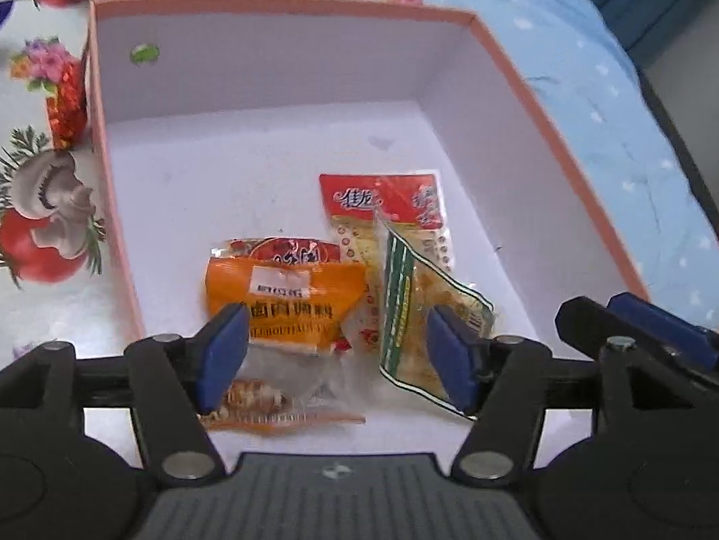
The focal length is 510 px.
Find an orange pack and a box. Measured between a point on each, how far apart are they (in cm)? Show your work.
Orange pack: pixel (300, 305), depth ≈ 28.8 cm
Box: pixel (225, 101), depth ≈ 38.4 cm
Gap in the image plane ≈ 15.3 cm
Depth gap = 38.4 − 28.8 = 9.6 cm
Straight-line distance = √(gap in the image plane² + depth gap²) = √(15.3² + 9.6²) = 18.1 cm
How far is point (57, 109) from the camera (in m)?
0.336
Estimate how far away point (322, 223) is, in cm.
37.9
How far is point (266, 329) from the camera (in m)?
0.279
